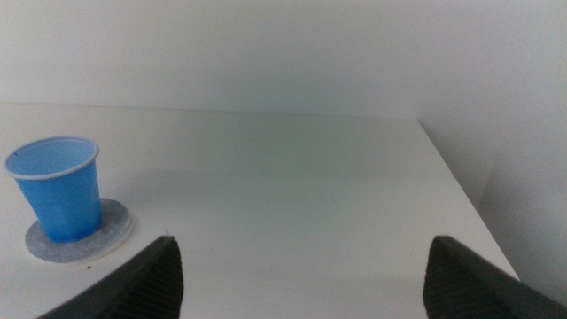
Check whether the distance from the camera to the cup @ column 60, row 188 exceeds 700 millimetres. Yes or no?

No

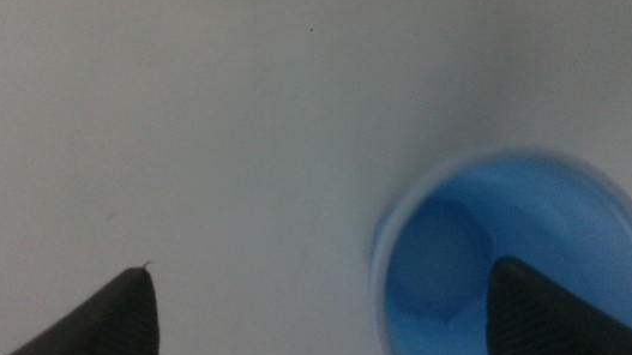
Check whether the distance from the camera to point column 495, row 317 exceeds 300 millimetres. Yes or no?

No

